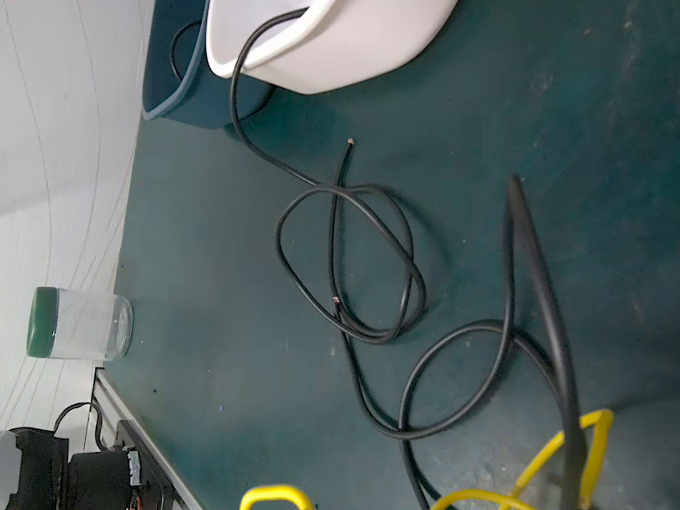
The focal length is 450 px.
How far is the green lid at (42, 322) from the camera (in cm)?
51.3
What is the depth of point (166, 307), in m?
0.488
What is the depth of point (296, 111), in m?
0.304
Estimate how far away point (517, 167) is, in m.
0.165
